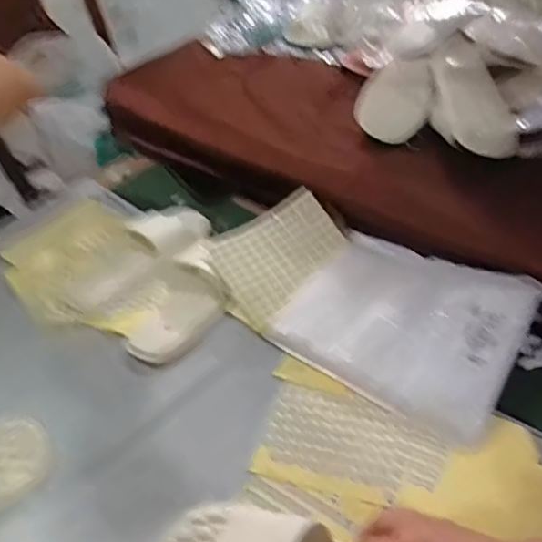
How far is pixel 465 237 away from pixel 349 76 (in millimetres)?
437

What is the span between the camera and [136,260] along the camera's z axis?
86.0 centimetres

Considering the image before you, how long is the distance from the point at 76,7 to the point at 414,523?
4.532 ft

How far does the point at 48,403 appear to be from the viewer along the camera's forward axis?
69.4cm

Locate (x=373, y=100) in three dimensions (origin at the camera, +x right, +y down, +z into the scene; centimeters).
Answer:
(14.8, -24.2, 82.5)

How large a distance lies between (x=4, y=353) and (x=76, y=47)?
935 millimetres

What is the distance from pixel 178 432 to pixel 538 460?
0.373 metres

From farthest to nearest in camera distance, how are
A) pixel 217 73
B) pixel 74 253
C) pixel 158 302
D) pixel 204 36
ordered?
pixel 204 36 → pixel 217 73 → pixel 74 253 → pixel 158 302

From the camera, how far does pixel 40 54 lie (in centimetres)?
142.6

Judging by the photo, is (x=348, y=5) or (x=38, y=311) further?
(x=348, y=5)

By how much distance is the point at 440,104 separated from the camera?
0.771m

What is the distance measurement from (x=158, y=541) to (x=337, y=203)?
46.5 cm

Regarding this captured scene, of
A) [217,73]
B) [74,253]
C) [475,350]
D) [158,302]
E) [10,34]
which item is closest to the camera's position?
[475,350]

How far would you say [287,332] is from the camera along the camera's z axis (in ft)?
2.302

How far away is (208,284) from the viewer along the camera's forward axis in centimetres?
79.4

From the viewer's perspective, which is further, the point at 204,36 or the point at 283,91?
the point at 204,36

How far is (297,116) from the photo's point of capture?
36.31 inches

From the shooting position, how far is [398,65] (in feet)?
2.700

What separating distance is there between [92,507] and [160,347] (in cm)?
19.5

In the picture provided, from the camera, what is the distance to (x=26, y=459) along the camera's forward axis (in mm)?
638

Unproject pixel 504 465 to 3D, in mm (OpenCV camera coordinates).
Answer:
(226, 188, 542)

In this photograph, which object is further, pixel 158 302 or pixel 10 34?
pixel 10 34

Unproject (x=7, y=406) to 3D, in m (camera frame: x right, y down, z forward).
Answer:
(-0.300, 0.157, 0.696)
